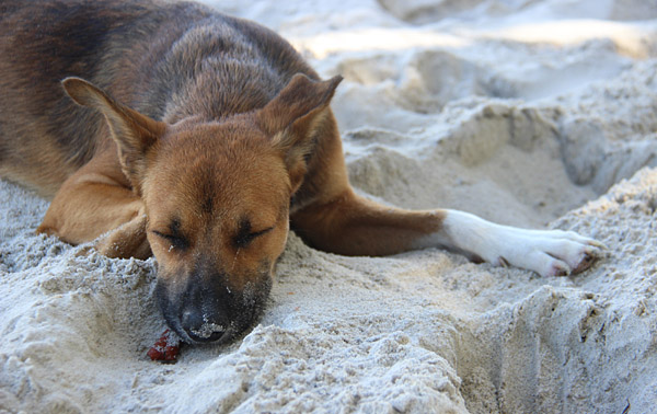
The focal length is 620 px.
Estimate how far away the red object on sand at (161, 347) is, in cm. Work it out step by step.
Opposite edges: (173, 332), (151, 360)
True size ≈ 13.0 cm
Size in pixels = sqrt((173 - 151)^2 + (360 - 332)^2) = 36 px
Distance = focal length * true size / size in pixels = 620 * 13.0 / 36 = 223.9 cm
